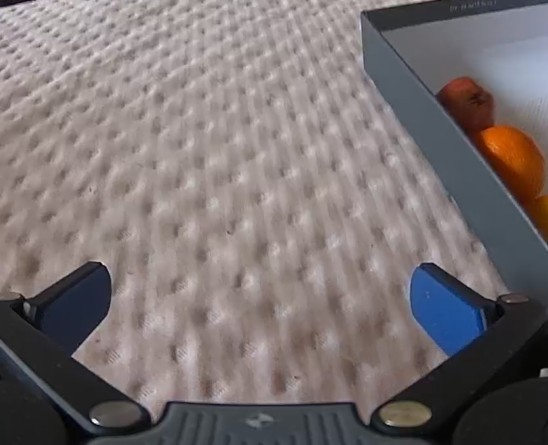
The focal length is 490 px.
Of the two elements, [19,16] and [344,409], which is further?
[19,16]

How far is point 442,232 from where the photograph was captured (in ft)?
0.676

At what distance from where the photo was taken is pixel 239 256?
201 mm

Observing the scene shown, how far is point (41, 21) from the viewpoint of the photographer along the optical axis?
0.381 metres

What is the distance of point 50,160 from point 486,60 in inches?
11.35

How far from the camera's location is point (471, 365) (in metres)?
0.075

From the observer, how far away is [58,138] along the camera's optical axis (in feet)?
0.854

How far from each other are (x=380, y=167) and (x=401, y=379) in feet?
0.362

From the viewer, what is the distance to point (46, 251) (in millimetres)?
203

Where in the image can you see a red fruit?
(467, 101)

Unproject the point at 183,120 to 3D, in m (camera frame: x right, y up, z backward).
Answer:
(-0.051, 0.057, -0.267)

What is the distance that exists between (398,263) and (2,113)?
26.0cm

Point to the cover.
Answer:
(132,137)

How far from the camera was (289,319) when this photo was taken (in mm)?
180

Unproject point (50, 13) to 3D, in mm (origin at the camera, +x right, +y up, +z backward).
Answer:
(-209, 189, -391)

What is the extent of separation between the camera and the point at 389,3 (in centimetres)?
37.4

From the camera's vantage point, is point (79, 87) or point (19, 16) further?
point (19, 16)

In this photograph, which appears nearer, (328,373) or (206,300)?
(328,373)

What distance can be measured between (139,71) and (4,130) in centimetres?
9.9
